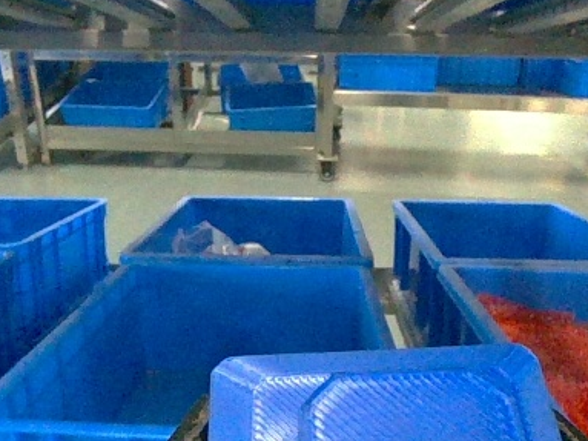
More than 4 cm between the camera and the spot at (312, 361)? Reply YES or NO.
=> YES.
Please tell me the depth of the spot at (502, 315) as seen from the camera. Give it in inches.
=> About 30.1 in.
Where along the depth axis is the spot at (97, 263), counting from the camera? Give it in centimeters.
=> About 121.1 cm.
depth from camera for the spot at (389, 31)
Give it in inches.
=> About 44.4 in.
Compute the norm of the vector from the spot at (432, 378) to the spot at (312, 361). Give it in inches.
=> About 0.6 in.
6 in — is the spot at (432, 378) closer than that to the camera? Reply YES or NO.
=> YES.
